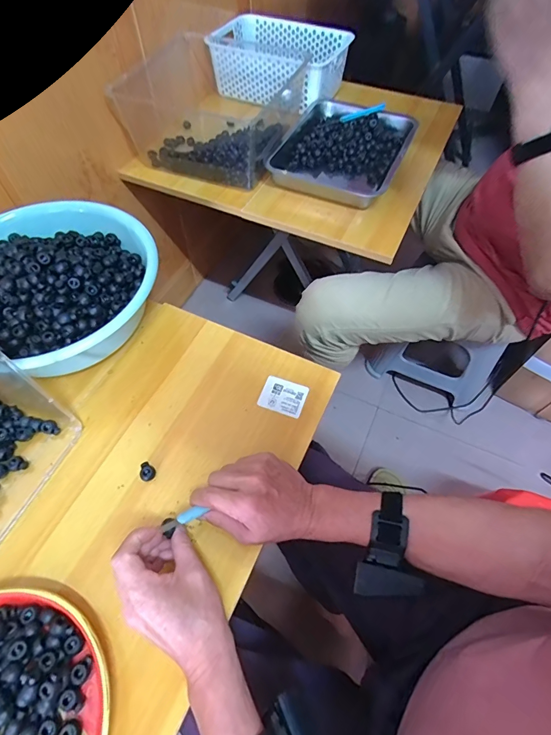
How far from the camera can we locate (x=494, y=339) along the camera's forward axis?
0.772m

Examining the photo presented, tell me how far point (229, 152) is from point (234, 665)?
727 millimetres

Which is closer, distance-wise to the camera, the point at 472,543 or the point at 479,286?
the point at 472,543

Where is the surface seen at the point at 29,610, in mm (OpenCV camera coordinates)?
(-241, 238, 378)

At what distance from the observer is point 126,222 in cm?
56.1

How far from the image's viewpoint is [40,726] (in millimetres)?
334

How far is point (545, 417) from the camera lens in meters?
1.008

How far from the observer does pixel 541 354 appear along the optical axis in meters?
0.878

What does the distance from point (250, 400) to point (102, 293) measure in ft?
0.787

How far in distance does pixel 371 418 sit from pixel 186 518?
2.355ft

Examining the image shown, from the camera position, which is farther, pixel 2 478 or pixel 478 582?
pixel 2 478

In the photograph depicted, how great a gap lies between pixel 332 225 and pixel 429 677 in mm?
662

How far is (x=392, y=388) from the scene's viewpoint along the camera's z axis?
105.7 cm

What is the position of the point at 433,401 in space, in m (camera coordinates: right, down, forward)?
(0.419, 0.090, 1.025)

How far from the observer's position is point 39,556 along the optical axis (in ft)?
1.360

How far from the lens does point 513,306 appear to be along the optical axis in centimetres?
67.7

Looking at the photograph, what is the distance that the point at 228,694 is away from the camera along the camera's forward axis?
1.031ft

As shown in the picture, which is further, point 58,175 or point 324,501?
point 58,175

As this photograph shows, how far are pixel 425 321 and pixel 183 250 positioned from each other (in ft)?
2.440

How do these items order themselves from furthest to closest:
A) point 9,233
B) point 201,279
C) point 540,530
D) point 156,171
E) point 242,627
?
point 201,279 → point 156,171 → point 9,233 → point 242,627 → point 540,530

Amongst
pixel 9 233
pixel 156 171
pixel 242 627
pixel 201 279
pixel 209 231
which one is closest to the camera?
pixel 242 627

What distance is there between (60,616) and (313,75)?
0.988 metres

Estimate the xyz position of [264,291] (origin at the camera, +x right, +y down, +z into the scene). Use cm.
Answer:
(-3.8, -27.0, 137.8)
